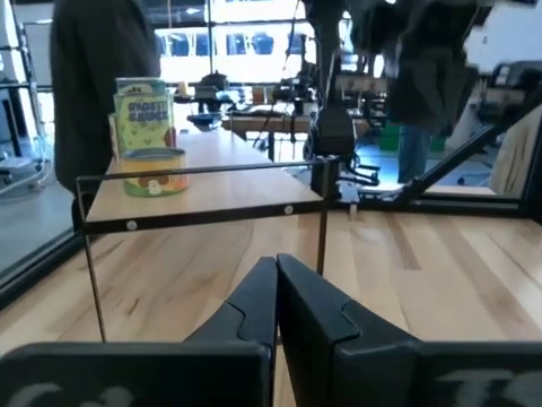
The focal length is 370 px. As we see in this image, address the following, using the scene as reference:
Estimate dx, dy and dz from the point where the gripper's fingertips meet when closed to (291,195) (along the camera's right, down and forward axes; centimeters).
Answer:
(1.8, -2.8, 22.7)

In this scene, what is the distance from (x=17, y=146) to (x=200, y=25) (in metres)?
2.30

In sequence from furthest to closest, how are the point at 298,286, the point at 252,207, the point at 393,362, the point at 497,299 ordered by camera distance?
the point at 497,299 → the point at 252,207 → the point at 298,286 → the point at 393,362

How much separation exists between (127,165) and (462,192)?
672mm

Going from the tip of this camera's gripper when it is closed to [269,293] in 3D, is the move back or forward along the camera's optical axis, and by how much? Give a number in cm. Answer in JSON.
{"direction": "back", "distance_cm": 3.1}

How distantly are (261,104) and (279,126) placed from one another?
46.6 cm

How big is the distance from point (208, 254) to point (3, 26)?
16.713ft

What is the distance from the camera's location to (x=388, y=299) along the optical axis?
442 millimetres

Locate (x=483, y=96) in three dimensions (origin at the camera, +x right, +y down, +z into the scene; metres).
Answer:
(0.205, -0.103, 0.372)

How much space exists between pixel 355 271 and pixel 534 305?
197mm

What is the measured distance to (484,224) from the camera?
655mm

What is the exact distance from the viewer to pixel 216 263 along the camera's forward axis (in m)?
0.51

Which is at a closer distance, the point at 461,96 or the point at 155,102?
the point at 461,96

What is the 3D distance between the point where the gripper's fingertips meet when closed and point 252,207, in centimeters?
19.9

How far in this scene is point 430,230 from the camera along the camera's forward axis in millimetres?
630

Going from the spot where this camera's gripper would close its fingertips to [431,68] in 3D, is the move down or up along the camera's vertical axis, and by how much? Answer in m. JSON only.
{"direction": "up", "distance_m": 0.142}

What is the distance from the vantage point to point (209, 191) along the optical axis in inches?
13.41

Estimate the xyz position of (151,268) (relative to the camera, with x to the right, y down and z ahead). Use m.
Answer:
(-0.164, 0.089, 0.491)

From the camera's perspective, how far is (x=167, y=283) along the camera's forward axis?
18.05 inches

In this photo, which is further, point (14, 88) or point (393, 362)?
point (14, 88)

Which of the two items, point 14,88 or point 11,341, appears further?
point 14,88

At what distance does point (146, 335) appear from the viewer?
36.5 cm

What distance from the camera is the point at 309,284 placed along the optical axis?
85 mm

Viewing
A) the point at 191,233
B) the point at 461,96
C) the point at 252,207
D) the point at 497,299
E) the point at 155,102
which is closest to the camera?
the point at 252,207

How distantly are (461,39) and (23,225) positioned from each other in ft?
10.31

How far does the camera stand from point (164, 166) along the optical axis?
1.049 ft

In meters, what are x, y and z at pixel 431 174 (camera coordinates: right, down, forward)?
(0.292, -0.052, 0.696)
